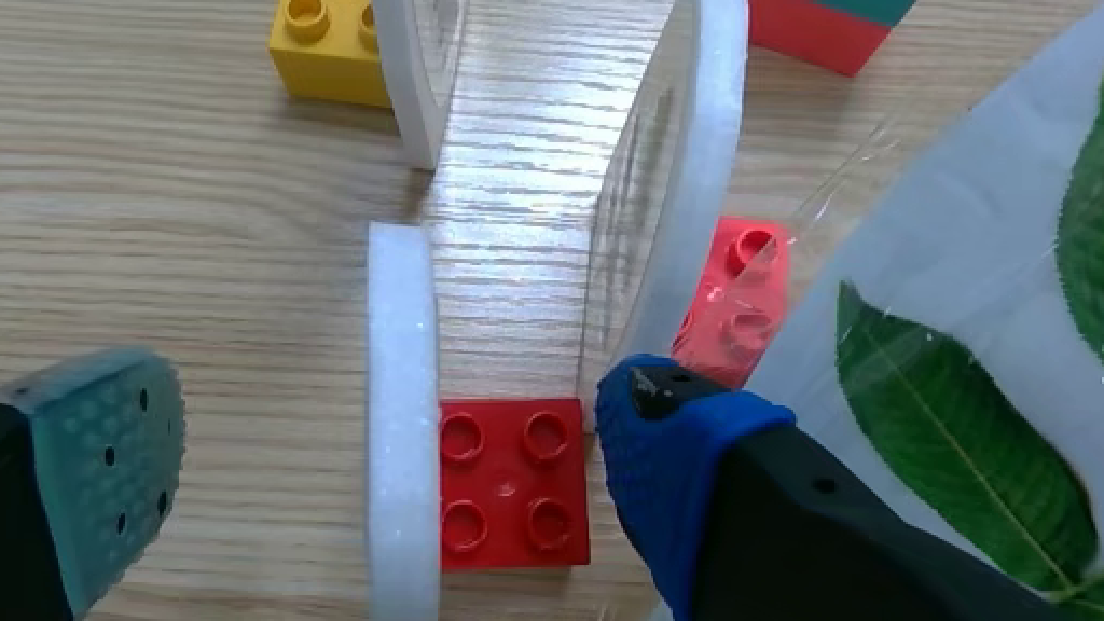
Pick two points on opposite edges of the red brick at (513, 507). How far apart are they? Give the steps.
Real span ≈ 3.2 cm
Edge pixels: (512, 400), (515, 569)
Span in pixels = sqrt((515 - 512)^2 + (569 - 400)^2) = 169 px
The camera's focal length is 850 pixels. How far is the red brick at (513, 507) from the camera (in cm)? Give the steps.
Distance = focal length * real span / span in pixels = 850 * 3.2 / 169 = 16.1 cm
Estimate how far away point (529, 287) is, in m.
0.191
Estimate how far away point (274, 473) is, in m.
0.182
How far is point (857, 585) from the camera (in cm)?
8.1
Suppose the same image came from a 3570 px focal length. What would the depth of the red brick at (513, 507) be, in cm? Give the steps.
Distance = focal length * real span / span in pixels = 3570 * 3.2 / 169 = 67.6 cm
